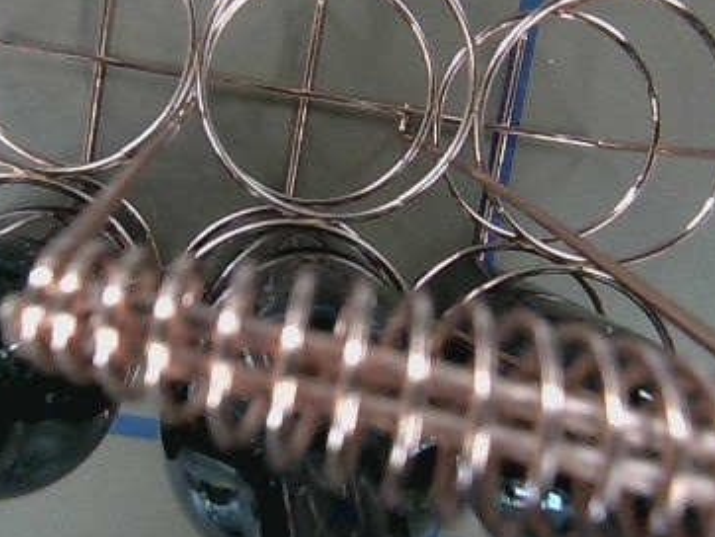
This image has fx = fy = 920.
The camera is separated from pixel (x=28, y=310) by 82 mm.
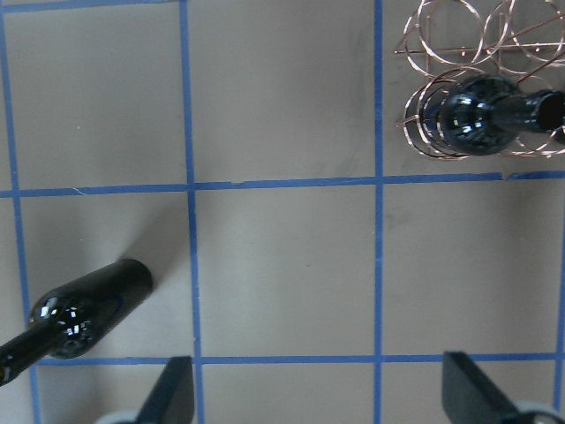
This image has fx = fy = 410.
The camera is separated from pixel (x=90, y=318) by 403 mm.
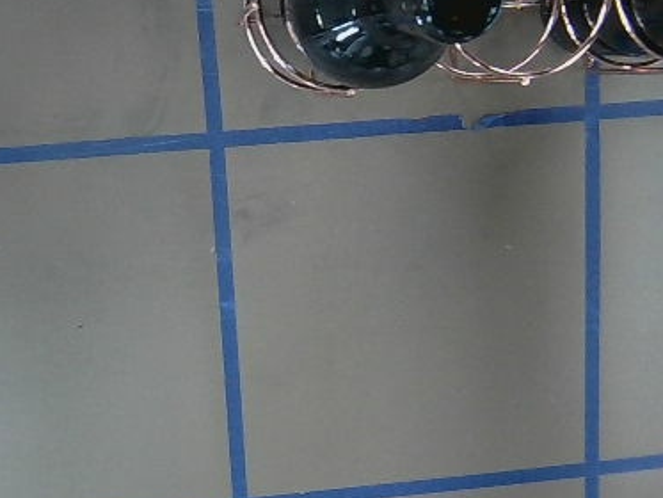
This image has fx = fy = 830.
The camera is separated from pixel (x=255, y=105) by 499 mm.
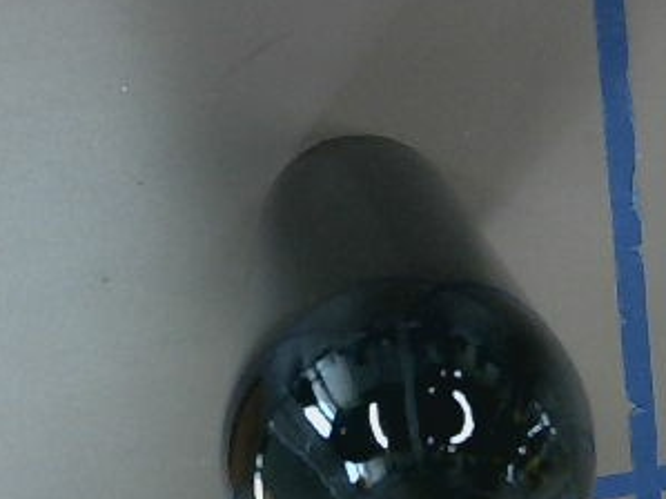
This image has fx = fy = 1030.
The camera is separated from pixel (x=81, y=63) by 324 mm.
